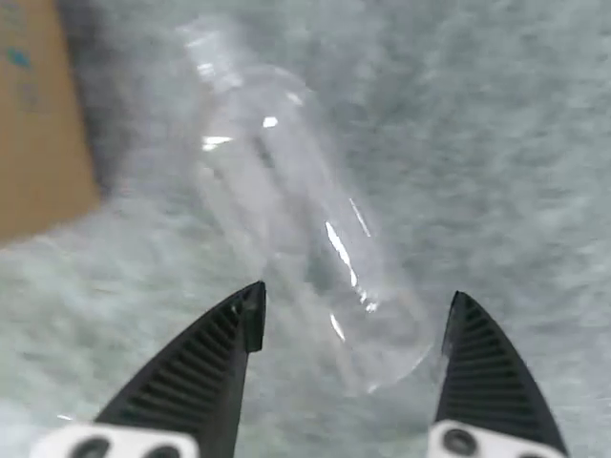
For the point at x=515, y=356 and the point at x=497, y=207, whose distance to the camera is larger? The point at x=497, y=207.
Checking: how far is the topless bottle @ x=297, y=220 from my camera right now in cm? 14.7 centimetres.
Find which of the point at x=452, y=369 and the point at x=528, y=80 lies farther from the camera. The point at x=528, y=80.
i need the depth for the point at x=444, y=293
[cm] 15.4 centimetres.
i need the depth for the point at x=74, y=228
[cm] 15.0 centimetres.
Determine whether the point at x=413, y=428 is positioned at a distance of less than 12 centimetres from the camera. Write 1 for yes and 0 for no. 0
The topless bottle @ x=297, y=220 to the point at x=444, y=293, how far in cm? 5.9 centimetres.
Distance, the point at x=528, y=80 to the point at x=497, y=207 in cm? 4.1 centimetres.
